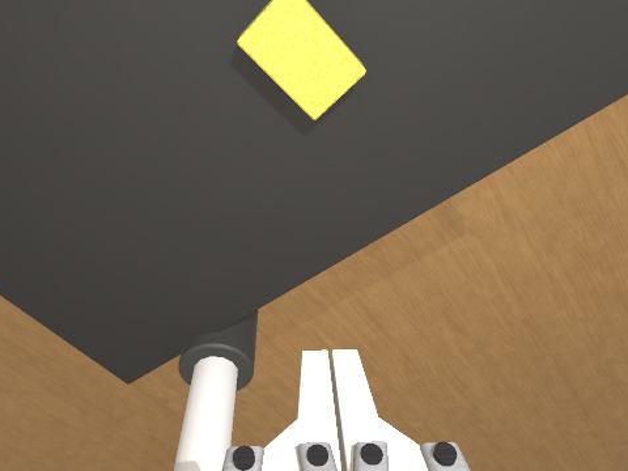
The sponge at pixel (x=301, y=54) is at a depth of 356mm.
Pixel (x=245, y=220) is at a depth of 465mm.
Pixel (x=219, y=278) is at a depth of 503mm.
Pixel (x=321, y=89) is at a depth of 371mm.
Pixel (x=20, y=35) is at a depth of 360mm.
